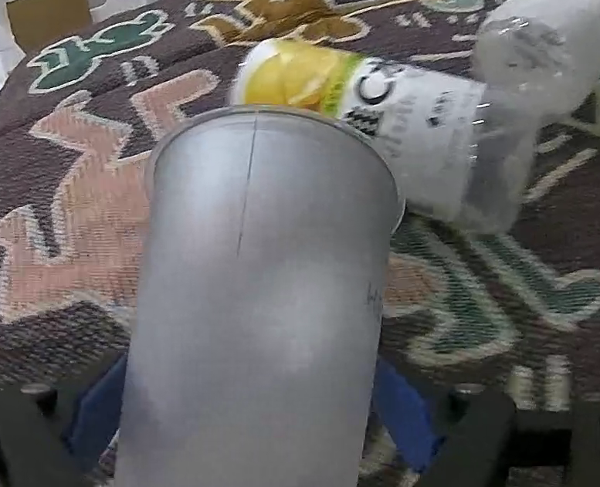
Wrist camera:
1. How far from the camera would you say pixel (249, 252) is? In cm, please. Round it.
Roughly 13 cm
2. Let me know whether pixel (38, 189) is farther from the camera than 13 cm.
Yes
3. the depth at pixel (350, 74)? In cm, please. Round it.
Roughly 23 cm
4. Which one's nearer, pixel (82, 323) or pixel (377, 25)?
Pixel (82, 323)
5. Check whether the distance from the camera to pixel (297, 395) is below 30 cm.
Yes
6. Does pixel (102, 385) fall at a range of less than 20 cm from the camera?
Yes
